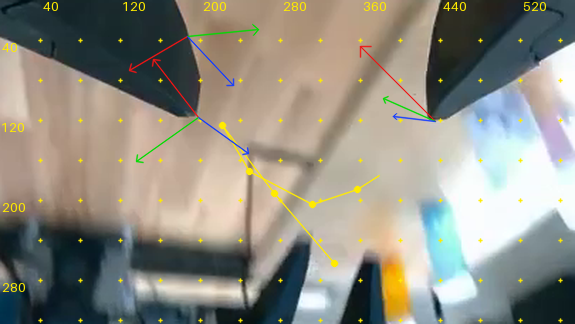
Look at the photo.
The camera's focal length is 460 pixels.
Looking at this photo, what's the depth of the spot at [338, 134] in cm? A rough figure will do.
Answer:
26
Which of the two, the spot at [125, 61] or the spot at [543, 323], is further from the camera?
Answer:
spot at [543, 323]
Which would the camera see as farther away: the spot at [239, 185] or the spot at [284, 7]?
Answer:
spot at [239, 185]
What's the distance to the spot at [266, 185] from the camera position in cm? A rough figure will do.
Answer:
55
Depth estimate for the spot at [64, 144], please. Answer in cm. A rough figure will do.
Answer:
49
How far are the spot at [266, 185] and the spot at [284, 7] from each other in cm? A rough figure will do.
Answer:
24
